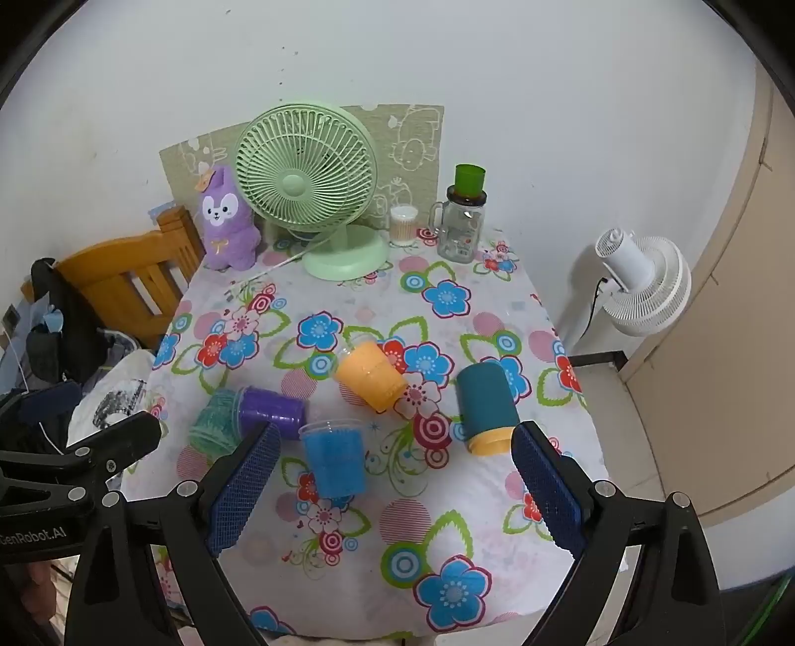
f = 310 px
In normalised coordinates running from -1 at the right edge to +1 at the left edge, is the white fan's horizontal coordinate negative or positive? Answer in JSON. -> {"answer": "negative"}
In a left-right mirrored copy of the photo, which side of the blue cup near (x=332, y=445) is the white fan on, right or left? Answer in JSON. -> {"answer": "left"}
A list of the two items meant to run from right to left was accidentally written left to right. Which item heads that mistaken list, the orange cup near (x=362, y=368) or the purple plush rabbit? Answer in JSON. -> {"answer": "the purple plush rabbit"}
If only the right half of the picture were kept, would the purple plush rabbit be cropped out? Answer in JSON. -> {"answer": "yes"}
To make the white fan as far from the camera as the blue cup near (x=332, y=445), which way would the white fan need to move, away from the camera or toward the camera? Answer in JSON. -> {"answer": "toward the camera"}
